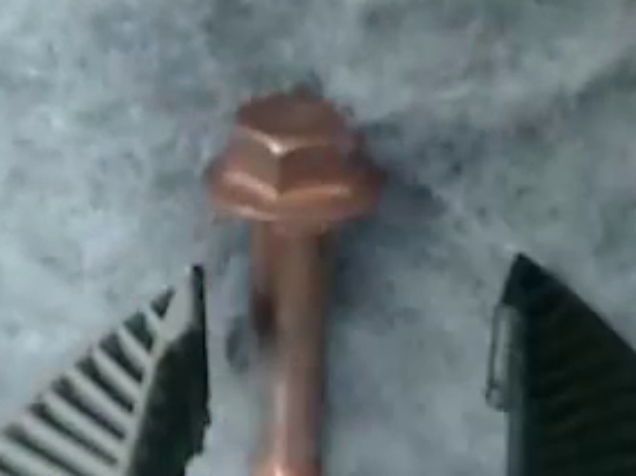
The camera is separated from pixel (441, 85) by 0.121 meters.
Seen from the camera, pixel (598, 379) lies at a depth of 0.105 meters.
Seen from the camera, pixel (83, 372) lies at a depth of 0.107 meters.
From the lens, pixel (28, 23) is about 0.116 meters away.
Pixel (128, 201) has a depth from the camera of 0.125 meters.
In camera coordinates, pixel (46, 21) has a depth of 0.116 meters.
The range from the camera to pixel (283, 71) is 0.120 meters.
